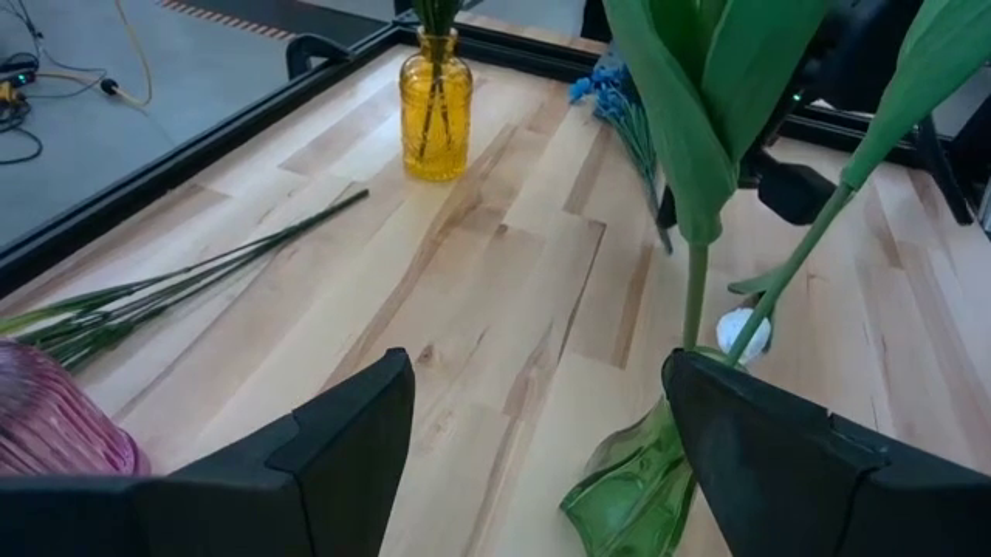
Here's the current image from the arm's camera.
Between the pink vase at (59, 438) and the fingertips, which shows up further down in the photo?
the pink vase at (59, 438)

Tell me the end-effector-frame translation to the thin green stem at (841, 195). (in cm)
9.7 right; 2.8 up; 5.9 forward

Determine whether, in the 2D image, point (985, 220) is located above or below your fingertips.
above

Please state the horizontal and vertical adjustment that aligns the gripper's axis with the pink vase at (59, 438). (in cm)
19.5 left; 7.7 down

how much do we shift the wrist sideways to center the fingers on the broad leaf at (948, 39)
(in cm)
10.5 right

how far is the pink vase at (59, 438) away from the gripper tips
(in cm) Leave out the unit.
22.3

